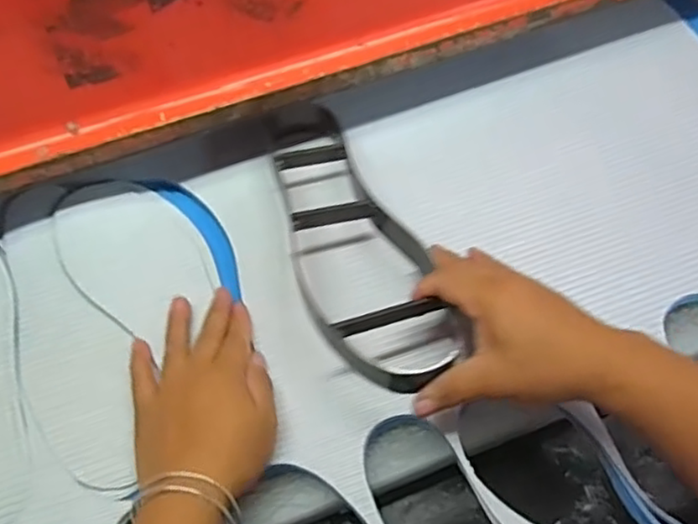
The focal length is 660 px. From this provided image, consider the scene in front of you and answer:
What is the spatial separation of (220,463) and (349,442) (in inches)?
3.58

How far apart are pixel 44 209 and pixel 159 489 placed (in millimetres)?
274

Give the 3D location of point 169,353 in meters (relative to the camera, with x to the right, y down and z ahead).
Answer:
(-0.130, 0.066, 0.478)

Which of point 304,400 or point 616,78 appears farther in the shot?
point 616,78

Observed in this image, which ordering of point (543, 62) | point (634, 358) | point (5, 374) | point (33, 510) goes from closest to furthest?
point (634, 358)
point (33, 510)
point (5, 374)
point (543, 62)

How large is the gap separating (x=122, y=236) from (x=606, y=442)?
0.40 meters

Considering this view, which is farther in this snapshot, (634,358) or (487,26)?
(487,26)

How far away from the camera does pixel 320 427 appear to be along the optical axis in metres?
0.46

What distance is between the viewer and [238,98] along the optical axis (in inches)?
20.55

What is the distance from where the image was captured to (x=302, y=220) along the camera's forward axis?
49.7cm

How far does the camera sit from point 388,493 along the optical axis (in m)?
0.45

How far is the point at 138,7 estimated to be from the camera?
0.45m

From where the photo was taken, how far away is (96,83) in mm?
486

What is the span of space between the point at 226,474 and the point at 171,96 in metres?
0.29

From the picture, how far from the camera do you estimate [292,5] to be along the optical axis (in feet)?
1.60

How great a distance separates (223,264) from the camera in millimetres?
534

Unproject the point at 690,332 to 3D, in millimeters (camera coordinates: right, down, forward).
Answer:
(253, 53, 492)

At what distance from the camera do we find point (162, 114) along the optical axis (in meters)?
0.51

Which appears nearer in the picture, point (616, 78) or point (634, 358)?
point (634, 358)

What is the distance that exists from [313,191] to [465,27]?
7.25 inches

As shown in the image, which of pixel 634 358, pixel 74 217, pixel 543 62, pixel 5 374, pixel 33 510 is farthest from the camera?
pixel 543 62

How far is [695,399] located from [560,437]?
152mm

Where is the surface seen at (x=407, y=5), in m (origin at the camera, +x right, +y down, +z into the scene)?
(0.046, -0.202, 0.524)
